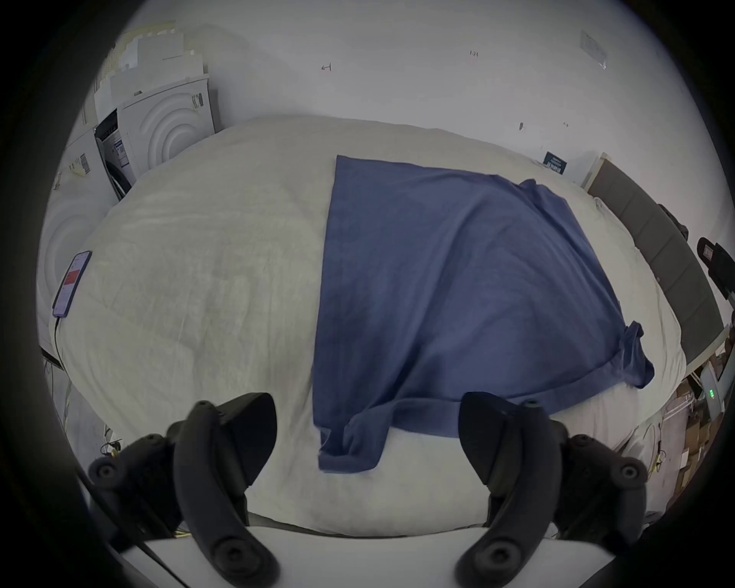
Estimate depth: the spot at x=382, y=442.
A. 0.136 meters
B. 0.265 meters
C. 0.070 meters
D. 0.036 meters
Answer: A
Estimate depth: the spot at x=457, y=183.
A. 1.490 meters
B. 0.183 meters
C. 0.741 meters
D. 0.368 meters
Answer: D
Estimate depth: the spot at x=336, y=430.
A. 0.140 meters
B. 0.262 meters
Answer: A
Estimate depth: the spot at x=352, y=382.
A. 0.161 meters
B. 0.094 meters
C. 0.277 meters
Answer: A
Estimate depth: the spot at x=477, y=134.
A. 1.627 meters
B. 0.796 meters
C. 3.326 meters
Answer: B
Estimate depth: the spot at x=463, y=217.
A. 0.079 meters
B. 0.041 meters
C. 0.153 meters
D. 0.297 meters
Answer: D
